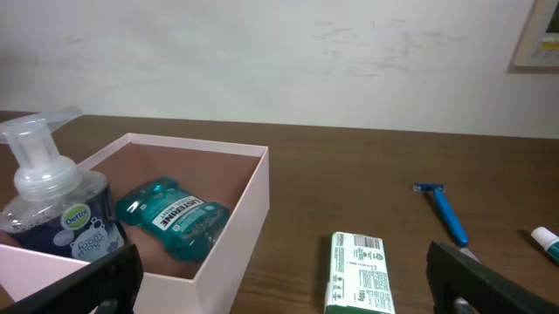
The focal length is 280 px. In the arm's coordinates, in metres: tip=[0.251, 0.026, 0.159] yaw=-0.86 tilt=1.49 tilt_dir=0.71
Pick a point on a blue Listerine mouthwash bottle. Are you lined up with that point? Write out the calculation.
Blue Listerine mouthwash bottle: at (185, 221)
Going straight down, the gripper lands: below the picture
Error right in the picture: about -0.098 m
Error up in the picture: about 0.166 m
Picture right, in the arm's axes = (cos(yaw), sin(yaw)) = (cos(-0.86), sin(-0.86)) = (0.652, -0.758)
Picture up, in the arm's axes = (-sin(yaw), cos(yaw)) = (0.758, 0.652)
Move = error right * picture right + error up * picture up = -0.098 * (0.652, -0.758) + 0.166 * (0.758, 0.652) = (0.062, 0.183) m
Target = tip + move = (0.251, 0.026) + (0.062, 0.183) = (0.313, 0.209) m
Length of the move = sqrt(0.062^2 + 0.183^2) = 0.193 m
Lined up (within 0.02 m)? 0.193 >= 0.02, so no
